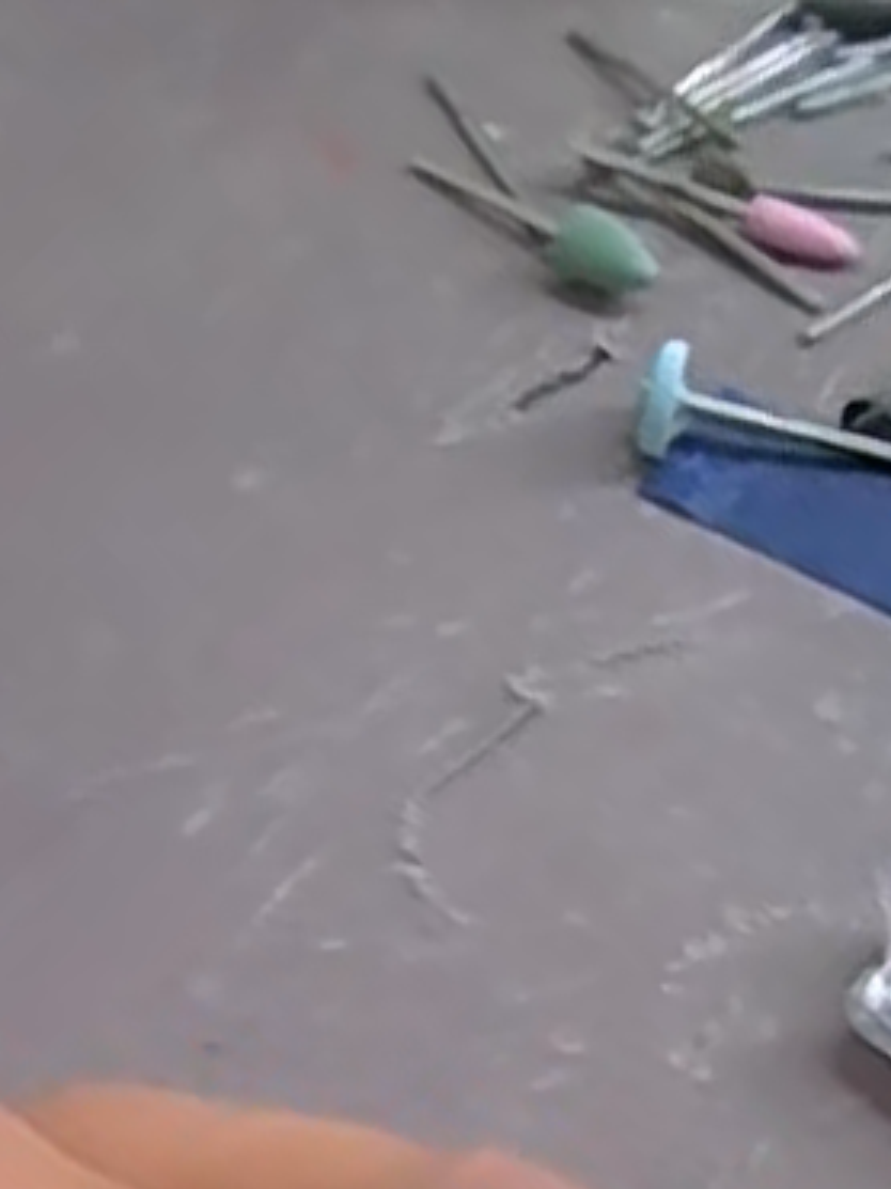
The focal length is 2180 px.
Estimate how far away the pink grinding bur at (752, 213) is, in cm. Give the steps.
Edge pixels: (574, 148), (858, 259)
Actual size ~ 4.3 cm
Size in the image = sqrt((858 - 574)**2 + (259 - 148)**2) = 305 px
Distance from the camera = focal length * actual size / size in the image = 2180 * 4.3 / 305 = 30.7 cm
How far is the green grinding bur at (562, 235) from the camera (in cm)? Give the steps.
Edge pixels: (409, 171), (652, 253)
Actual size ~ 3.6 cm
Size in the image = sqrt((652 - 409)**2 + (253 - 171)**2) = 256 px
Distance from the camera = focal length * actual size / size in the image = 2180 * 3.6 / 256 = 30.7 cm
